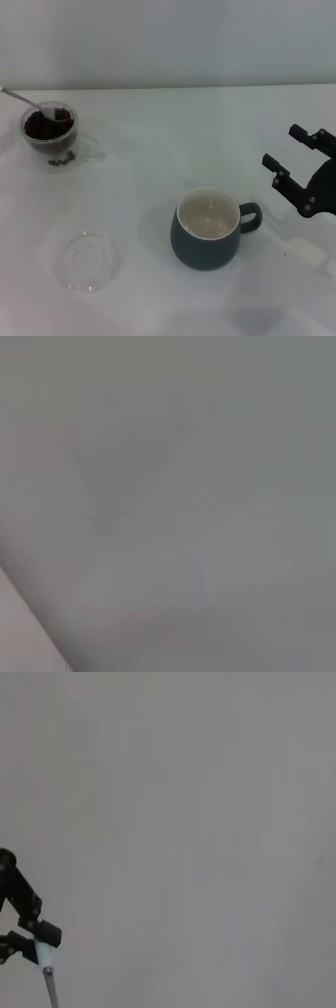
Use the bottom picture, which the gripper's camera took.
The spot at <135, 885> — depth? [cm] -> 67.1 centimeters
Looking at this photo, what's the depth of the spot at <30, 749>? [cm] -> 76.6 centimeters
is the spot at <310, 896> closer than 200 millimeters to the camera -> no
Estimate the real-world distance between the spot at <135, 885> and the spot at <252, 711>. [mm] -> 194 millimeters
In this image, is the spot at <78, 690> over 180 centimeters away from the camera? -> no
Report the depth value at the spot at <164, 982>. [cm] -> 63.8 centimeters
